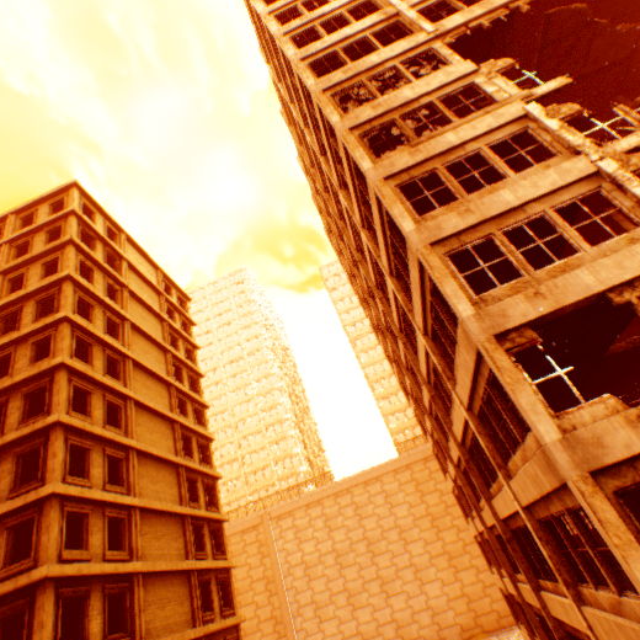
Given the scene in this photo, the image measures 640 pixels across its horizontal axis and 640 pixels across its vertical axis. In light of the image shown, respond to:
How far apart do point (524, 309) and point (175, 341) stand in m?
29.9

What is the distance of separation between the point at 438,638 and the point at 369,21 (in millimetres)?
52563

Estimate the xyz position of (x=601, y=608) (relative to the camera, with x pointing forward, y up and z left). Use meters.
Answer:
(8.94, -6.29, -6.11)

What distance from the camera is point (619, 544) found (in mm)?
6592

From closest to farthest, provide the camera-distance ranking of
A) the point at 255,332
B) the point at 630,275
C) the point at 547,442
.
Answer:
the point at 547,442 < the point at 630,275 < the point at 255,332

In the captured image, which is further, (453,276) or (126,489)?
(126,489)

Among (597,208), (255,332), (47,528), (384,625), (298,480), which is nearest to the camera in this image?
(47,528)

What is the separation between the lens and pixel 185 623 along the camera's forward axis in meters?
20.2

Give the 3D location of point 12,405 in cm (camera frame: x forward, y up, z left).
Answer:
(1853, -413, 1486)

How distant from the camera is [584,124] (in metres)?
16.6

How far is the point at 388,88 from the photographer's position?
1644 centimetres

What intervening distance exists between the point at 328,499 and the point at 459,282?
46995 mm

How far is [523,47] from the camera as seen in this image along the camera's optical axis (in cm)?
2025

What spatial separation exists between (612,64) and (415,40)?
11020mm

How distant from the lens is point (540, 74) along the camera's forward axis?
18.3 meters

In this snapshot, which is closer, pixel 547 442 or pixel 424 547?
pixel 547 442

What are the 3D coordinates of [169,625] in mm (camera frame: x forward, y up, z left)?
(18997, -14773, 7318)

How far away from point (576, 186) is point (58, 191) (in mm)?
30493

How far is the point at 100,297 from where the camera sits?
23.9 m

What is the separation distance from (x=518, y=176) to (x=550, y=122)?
2056 mm

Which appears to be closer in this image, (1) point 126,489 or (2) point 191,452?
(1) point 126,489

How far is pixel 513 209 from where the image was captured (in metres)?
10.4

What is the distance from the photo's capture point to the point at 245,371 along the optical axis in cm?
7348
